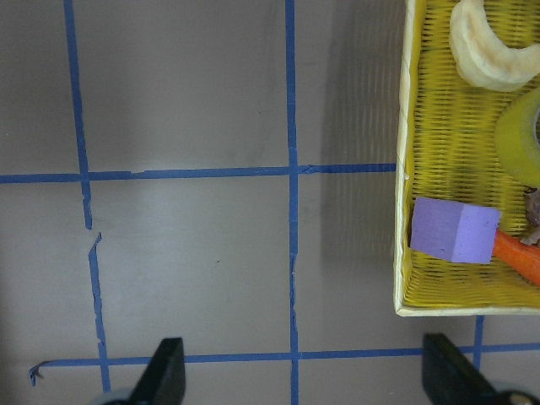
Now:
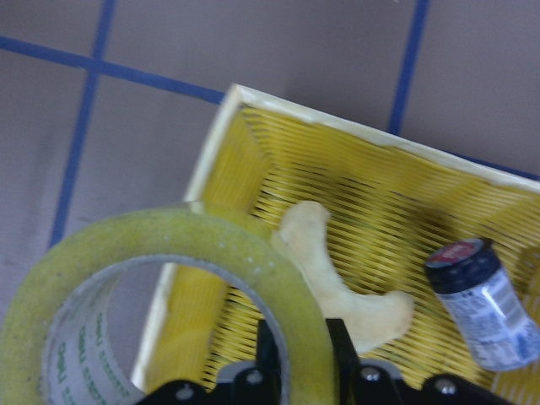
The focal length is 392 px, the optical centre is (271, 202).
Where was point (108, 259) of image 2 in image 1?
out of view
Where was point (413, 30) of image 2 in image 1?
out of view
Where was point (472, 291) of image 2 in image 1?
out of view
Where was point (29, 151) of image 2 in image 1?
[256, 24]
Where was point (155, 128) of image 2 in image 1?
out of view
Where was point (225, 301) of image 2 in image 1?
[419, 89]
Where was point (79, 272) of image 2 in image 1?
out of view
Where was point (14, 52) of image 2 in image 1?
out of view
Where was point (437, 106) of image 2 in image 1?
out of view
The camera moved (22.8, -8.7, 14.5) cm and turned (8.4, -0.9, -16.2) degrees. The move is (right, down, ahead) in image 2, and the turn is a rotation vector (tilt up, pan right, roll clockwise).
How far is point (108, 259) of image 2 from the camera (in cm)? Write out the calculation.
Same point in image 1: out of view, so can't triangulate
Estimated depth ≈ 12.1 cm
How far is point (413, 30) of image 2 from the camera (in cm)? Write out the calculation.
Same point in image 1: out of view, so can't triangulate
Estimated depth ≈ 30.0 cm
